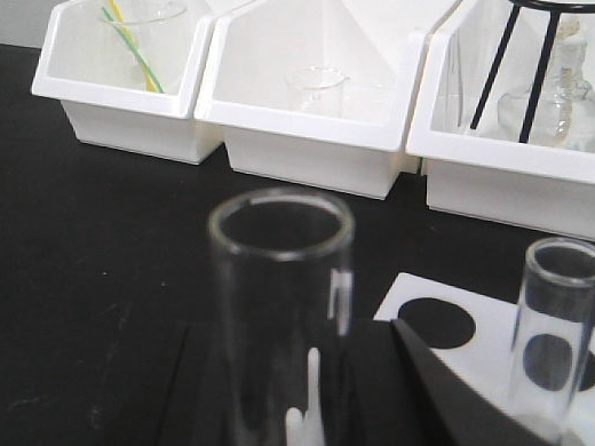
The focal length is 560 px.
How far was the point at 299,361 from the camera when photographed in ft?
0.30

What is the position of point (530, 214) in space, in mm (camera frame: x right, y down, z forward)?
(147, -6, 363)

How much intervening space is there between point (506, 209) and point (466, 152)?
0.182 ft

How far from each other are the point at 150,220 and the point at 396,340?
0.32m

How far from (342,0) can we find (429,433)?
20.55 inches

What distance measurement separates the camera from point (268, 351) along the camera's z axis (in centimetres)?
9.1

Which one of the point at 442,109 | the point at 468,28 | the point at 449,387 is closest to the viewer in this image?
the point at 449,387

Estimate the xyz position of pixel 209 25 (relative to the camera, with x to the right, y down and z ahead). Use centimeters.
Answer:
(-6.4, -14.5, 41.2)

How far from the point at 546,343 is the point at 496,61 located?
330 millimetres

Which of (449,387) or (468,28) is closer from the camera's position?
(449,387)

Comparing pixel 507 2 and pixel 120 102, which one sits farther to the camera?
pixel 507 2

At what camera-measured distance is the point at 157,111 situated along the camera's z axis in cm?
41.8

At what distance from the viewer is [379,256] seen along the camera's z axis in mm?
353

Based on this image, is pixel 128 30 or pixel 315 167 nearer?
pixel 315 167

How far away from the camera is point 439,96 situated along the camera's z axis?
357mm

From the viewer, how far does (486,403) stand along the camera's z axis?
0.268 feet

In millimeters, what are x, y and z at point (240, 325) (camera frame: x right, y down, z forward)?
(-9, 16, 90)

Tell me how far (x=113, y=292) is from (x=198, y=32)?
7.88 inches

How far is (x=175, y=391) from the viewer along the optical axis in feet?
0.29

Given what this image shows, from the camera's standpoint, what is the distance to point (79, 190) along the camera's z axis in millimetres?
437

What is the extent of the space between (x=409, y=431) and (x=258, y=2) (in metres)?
0.42

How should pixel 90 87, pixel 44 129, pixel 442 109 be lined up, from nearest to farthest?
pixel 442 109
pixel 90 87
pixel 44 129

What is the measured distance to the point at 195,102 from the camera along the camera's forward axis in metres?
0.41
